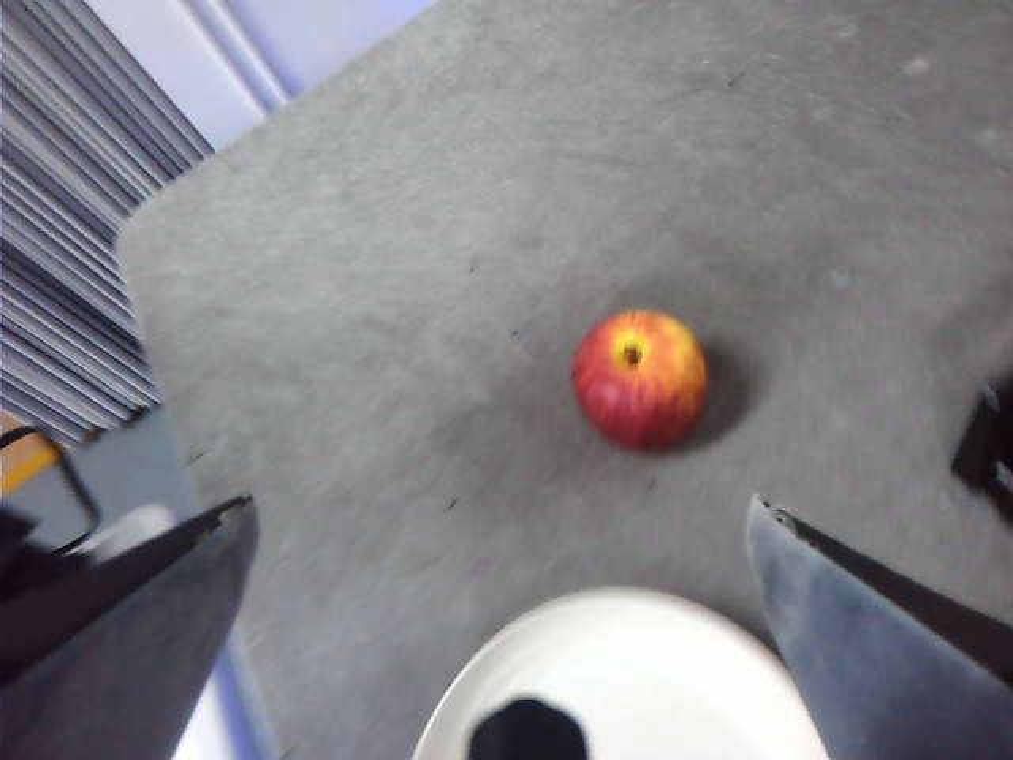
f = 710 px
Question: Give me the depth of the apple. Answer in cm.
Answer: 36.4cm

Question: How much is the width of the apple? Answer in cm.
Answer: 7.1cm

